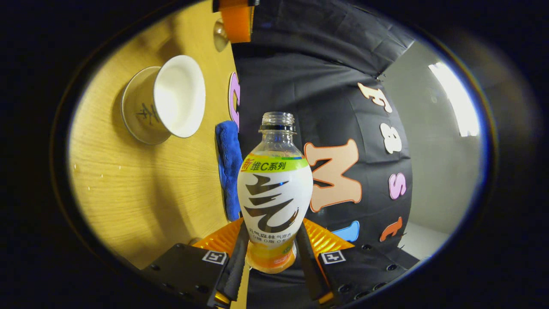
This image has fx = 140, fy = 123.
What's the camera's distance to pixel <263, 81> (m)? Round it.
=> 0.79 m, roughly.
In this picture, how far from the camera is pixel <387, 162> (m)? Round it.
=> 0.72 m from the camera.
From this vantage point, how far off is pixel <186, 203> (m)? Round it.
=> About 0.20 m.
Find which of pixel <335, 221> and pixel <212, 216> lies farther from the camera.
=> Pixel <335, 221>.
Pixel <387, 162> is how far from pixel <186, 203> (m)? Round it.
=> About 1.08 m, straight-line.
